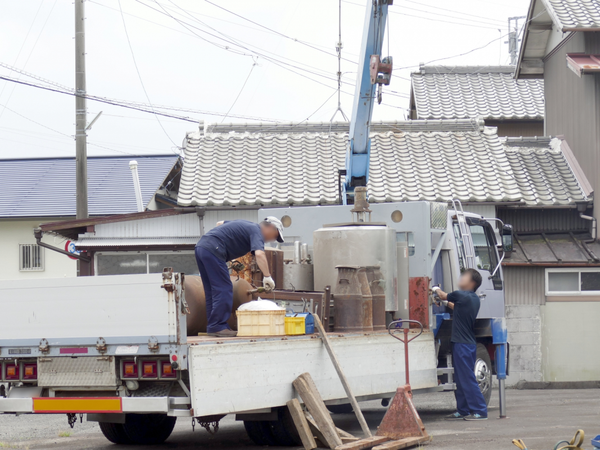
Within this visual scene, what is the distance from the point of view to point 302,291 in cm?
1894

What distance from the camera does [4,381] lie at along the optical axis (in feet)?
49.4

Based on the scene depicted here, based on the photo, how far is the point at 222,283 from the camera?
55.1 ft

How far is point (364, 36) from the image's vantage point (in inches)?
1009

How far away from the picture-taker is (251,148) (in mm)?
37031

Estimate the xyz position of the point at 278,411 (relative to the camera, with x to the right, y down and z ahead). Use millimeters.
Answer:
(-211, 1791, 15836)

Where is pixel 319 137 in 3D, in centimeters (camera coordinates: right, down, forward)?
(45, -201, 3781)

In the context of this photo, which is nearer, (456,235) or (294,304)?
(294,304)

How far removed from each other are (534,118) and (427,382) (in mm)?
28218

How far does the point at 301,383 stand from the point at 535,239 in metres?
19.3

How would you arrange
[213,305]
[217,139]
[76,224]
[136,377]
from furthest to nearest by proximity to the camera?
[217,139]
[76,224]
[213,305]
[136,377]

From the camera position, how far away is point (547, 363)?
32155 mm

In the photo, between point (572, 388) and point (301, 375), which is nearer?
point (301, 375)

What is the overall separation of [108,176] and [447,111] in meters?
12.2

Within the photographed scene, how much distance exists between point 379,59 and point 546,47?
1650cm

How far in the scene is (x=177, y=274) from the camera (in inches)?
539

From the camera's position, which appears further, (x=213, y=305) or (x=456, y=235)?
(x=456, y=235)

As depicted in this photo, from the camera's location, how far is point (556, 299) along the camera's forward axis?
107 feet

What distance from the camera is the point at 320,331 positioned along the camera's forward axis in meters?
16.1

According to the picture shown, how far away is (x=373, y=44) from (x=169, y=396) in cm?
1233

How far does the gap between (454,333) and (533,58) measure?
2190cm

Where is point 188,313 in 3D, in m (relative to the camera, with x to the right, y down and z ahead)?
(-0.95, 0.75, 14.02)

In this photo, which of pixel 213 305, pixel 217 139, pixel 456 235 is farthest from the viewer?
pixel 217 139
